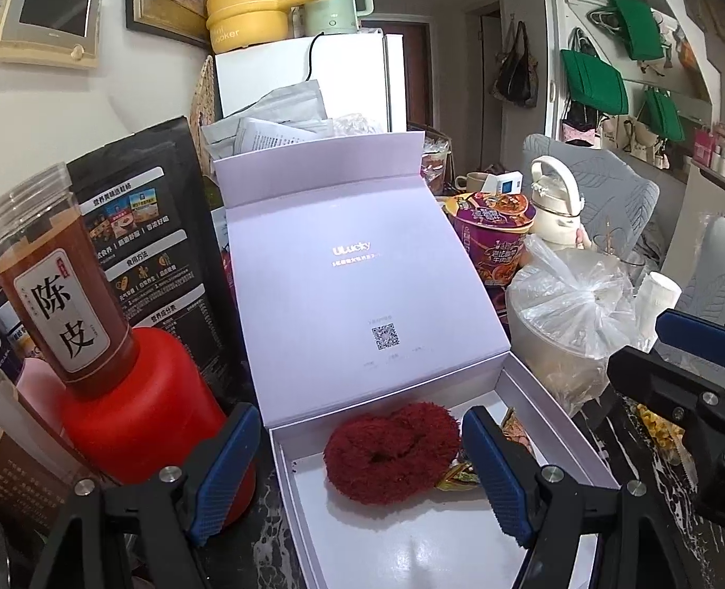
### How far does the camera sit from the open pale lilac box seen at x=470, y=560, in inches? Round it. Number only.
7

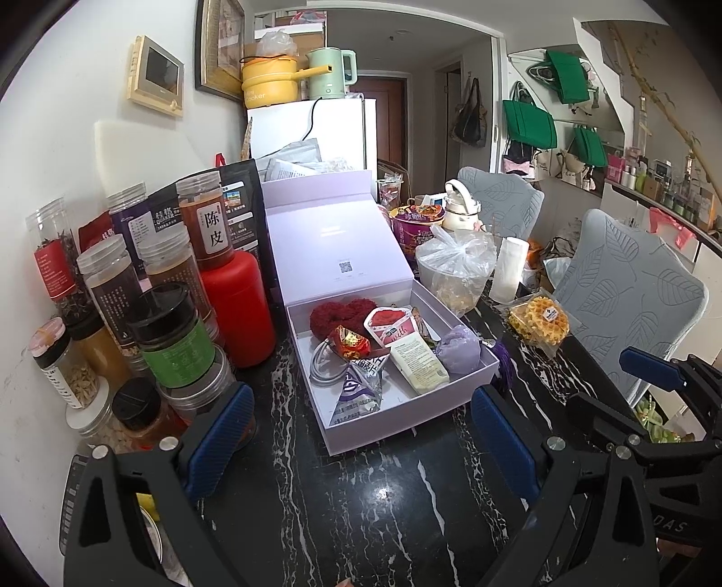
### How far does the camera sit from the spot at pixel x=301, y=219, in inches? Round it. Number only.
19

